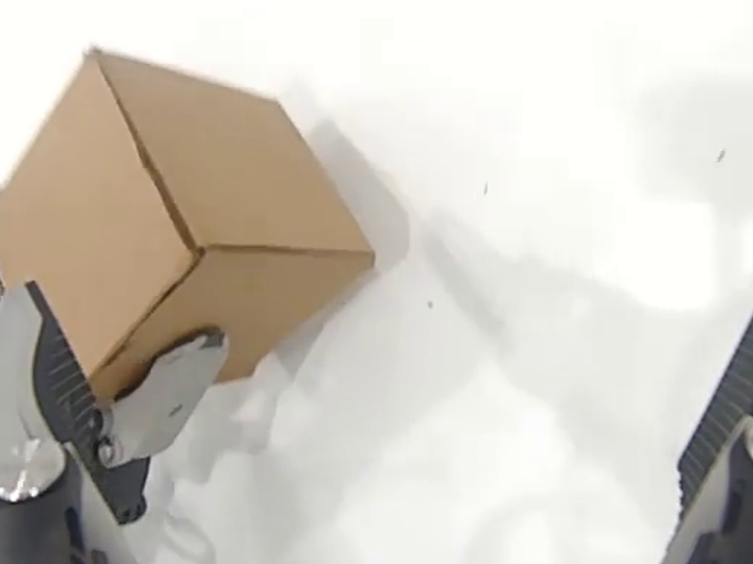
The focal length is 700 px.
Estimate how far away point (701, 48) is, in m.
0.21
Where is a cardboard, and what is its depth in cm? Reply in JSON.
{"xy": [169, 206], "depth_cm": 18.2}
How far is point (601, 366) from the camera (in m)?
0.22
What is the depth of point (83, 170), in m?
0.20
